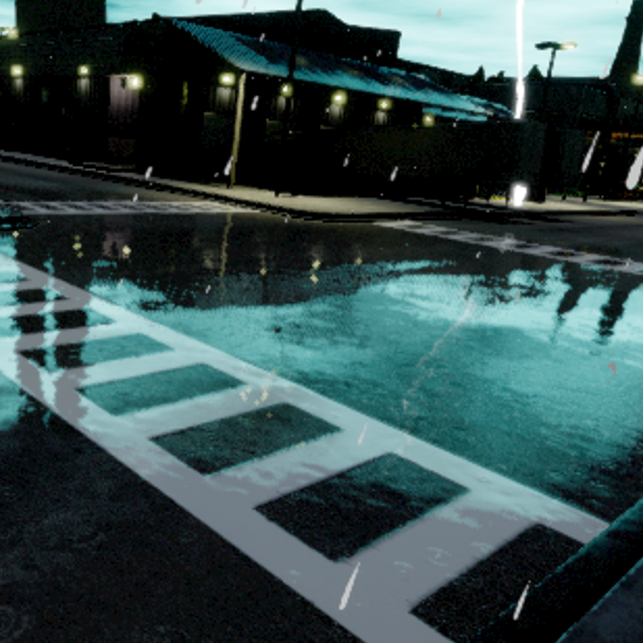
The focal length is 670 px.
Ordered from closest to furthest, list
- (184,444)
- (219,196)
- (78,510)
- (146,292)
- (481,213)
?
(78,510)
(184,444)
(146,292)
(219,196)
(481,213)

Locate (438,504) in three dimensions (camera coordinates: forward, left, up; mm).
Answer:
(5780, -912, -1524)

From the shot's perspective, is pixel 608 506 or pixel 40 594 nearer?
pixel 40 594

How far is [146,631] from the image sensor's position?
3.70 metres

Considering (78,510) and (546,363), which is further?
(546,363)

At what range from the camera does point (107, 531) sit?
453 cm

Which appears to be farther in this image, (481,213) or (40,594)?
(481,213)

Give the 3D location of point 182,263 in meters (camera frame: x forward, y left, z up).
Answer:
(14.34, 3.14, 1.29)

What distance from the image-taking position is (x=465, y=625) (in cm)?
434

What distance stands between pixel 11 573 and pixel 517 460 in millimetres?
4841

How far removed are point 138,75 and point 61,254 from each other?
2521cm

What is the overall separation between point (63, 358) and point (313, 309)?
5.14 meters

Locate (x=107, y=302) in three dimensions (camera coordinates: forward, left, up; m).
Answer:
(10.38, 3.52, 0.31)

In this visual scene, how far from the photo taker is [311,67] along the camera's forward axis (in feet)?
122

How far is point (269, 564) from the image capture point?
453cm

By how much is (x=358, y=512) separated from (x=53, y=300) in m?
6.77

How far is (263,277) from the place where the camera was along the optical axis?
1392 cm

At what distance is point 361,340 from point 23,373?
16.7 ft

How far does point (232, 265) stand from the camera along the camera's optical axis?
1483 centimetres

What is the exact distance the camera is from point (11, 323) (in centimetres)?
865

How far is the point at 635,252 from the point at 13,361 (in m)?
24.5

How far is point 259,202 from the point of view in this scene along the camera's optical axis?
2707cm

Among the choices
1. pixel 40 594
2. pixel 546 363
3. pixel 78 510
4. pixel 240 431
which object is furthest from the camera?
pixel 546 363
